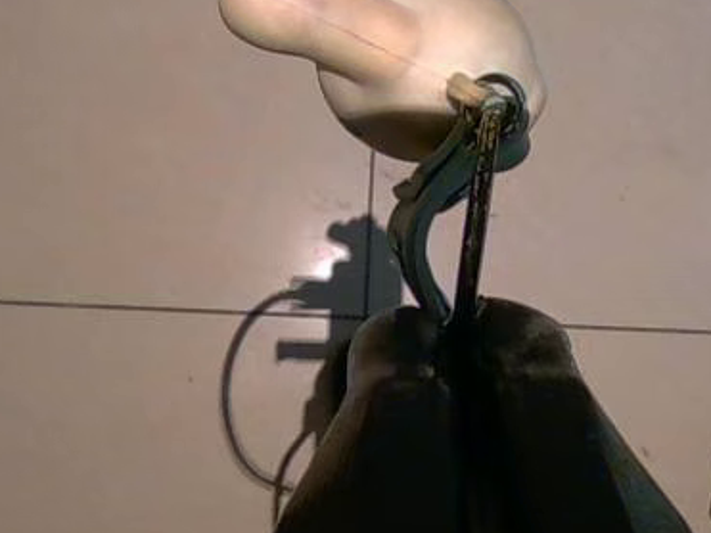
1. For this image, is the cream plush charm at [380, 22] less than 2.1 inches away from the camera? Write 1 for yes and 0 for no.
0
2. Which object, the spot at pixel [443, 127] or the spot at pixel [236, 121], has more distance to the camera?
the spot at pixel [236, 121]
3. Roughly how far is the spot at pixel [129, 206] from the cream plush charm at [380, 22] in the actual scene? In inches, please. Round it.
21 inches
